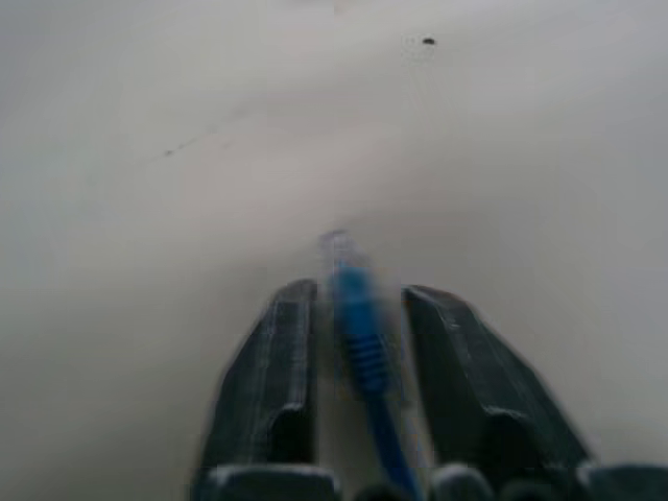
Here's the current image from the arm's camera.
The camera is separated from the spot at pixel (531, 404) by 62 millimeters.
Relative to the camera, the spot at pixel (215, 263) sits at a depth of 111 millimeters.
Ranking the spot at pixel (204, 161) and the spot at pixel (295, 292) by depth, the farther comes out as the spot at pixel (204, 161).
